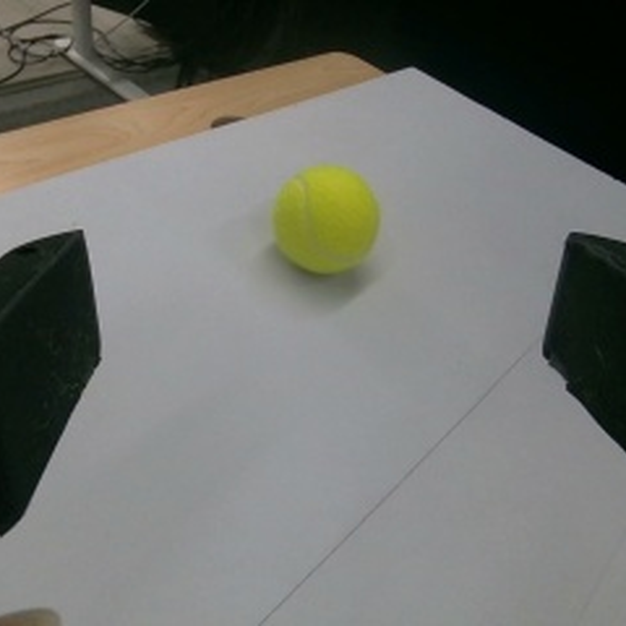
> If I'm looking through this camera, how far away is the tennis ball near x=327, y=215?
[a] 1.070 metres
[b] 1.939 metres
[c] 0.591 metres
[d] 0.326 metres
d
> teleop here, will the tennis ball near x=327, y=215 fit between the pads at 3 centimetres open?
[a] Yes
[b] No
b
